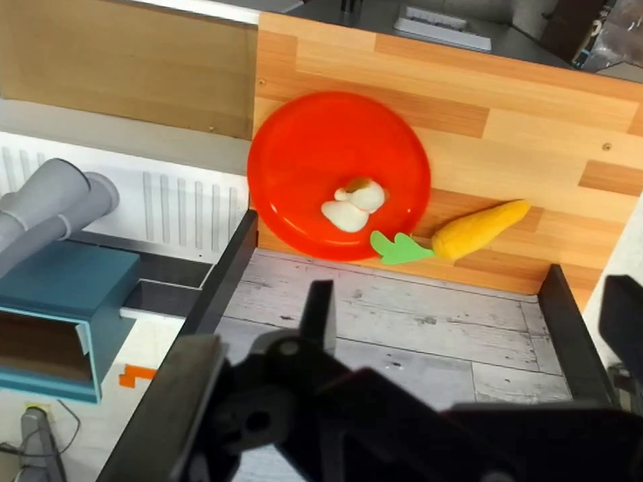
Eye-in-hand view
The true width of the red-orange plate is 0.19 m.
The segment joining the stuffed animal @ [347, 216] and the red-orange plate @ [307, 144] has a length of 0.08 m.
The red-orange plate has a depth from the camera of 0.49 m.
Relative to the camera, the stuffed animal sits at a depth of 0.49 m.
